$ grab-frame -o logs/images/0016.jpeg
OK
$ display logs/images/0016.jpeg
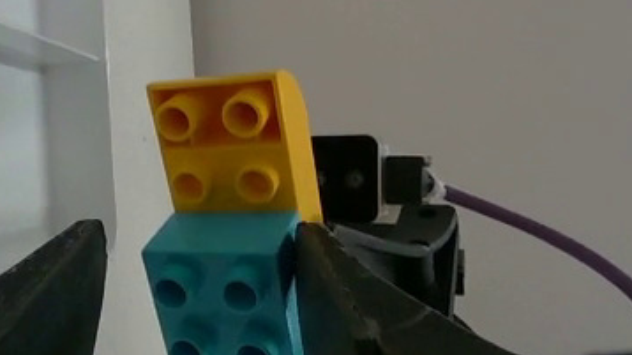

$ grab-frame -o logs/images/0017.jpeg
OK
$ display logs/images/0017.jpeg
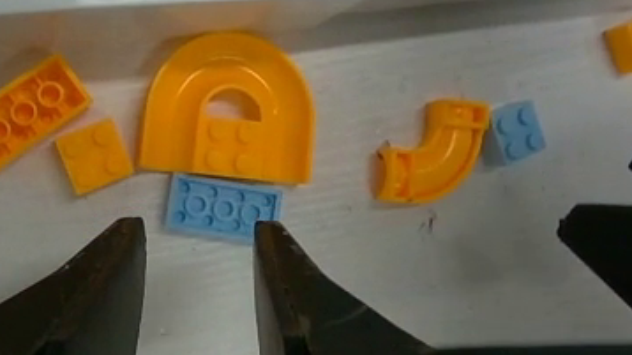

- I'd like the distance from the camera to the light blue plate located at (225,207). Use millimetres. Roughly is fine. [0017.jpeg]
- roughly 194 mm
